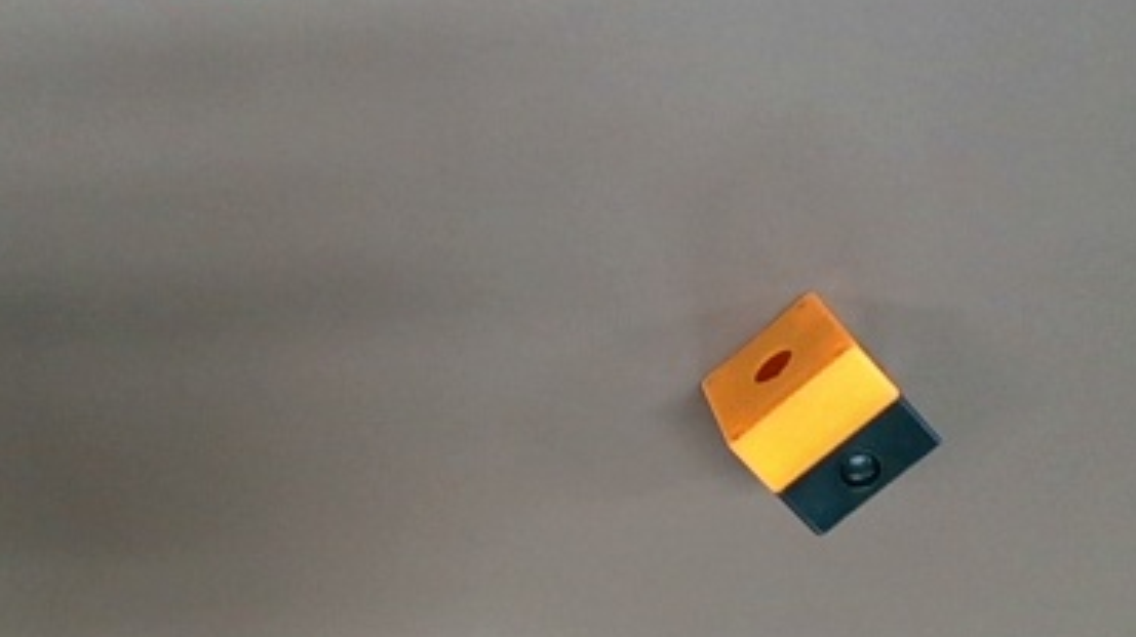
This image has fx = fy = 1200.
The block at pixel x=811, y=413 measures 0.07 m across.
Seen from the camera, the block at pixel x=811, y=413 lies at a depth of 0.52 m.
